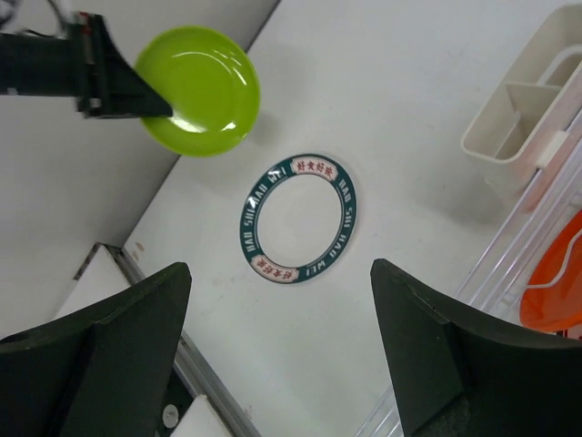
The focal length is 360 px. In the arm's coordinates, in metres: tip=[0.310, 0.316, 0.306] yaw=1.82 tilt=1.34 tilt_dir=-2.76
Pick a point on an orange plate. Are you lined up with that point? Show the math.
Orange plate: pixel (552, 309)
Going straight down, the gripper lands at: (427, 336)
Error right in the image ≈ 0.106 m
Error up in the image ≈ 0.003 m
Image right, in the arm's axes = (cos(yaw), sin(yaw)) = (cos(1.82), sin(1.82)) = (-0.247, 0.969)
Image up, in the arm's axes = (-sin(yaw), cos(yaw)) = (-0.969, -0.247)
Move = error right * image right + error up * image up = 0.106 * (-0.247, 0.969) + 0.003 * (-0.969, -0.247) = (-0.029, 0.102) m
Target = tip + move = (0.310, 0.316) + (-0.029, 0.102) = (0.281, 0.418) m
Length of the move = sqrt((-0.029)^2 + 0.102^2) = 0.106 m
Lined up (within 0.02 m)? 0.106 >= 0.02, so no
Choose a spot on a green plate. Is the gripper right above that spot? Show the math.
Green plate: pixel (196, 67)
Going straight down, the gripper lands at: (427, 336)
Error right in the image ≈ -0.174 m
Error up in the image ≈ 0.299 m
Image right, in the arm's axes = (cos(yaw), sin(yaw)) = (cos(1.82), sin(1.82)) = (-0.247, 0.969)
Image up, in the arm's axes = (-sin(yaw), cos(yaw)) = (-0.969, -0.247)
Move = error right * image right + error up * image up = -0.174 * (-0.247, 0.969) + 0.299 * (-0.969, -0.247) = (-0.247, -0.242) m
Target = tip + move = (0.310, 0.316) + (-0.247, -0.242) = (0.063, 0.074) m
Length of the move = sqrt((-0.247)^2 + (-0.242)^2) = 0.346 m
Lined up (within 0.02 m)? 0.346 >= 0.02, so no
